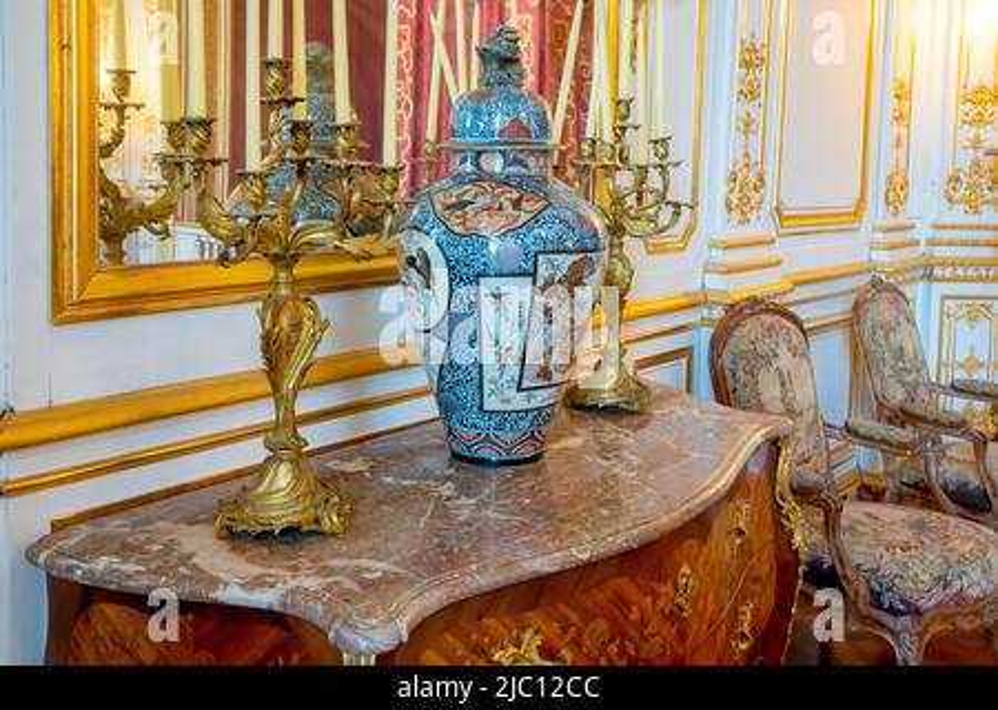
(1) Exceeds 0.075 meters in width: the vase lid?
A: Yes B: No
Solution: A
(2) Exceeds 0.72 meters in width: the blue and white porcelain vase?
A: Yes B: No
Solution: B
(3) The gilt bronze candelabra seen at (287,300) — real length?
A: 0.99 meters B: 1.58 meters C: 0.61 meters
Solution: C
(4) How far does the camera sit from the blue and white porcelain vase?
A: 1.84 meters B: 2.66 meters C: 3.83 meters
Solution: B
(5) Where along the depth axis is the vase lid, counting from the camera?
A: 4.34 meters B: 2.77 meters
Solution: B
